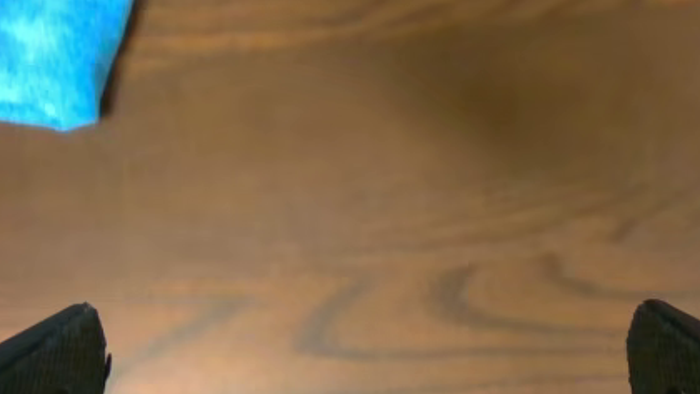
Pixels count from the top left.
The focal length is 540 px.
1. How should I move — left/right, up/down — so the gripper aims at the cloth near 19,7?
left by 237 mm / up by 5 mm
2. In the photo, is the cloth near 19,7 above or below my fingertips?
above
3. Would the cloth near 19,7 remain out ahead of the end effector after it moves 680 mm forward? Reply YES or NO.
NO
